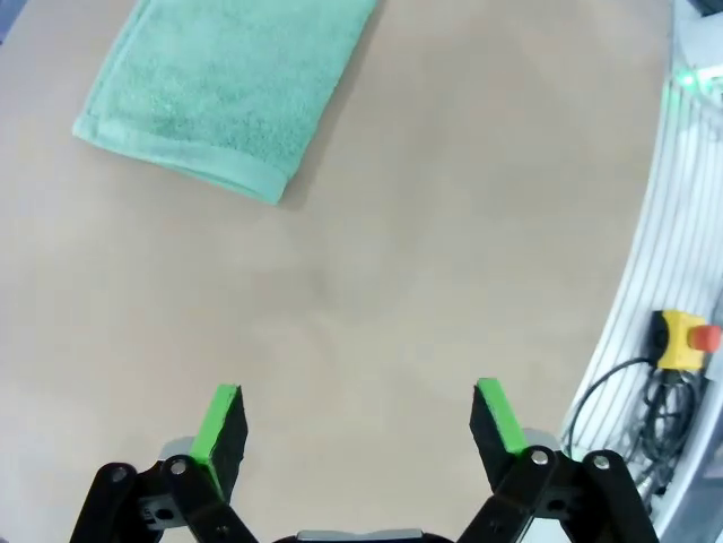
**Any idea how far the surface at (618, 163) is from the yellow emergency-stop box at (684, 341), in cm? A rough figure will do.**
30

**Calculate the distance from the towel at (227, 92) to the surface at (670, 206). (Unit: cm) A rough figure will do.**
59

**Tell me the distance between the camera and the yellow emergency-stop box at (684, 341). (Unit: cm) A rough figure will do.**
42

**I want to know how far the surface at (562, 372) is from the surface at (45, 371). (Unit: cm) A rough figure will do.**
42

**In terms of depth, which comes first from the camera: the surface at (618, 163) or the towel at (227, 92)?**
towel at (227, 92)

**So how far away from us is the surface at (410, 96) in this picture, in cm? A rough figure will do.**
27

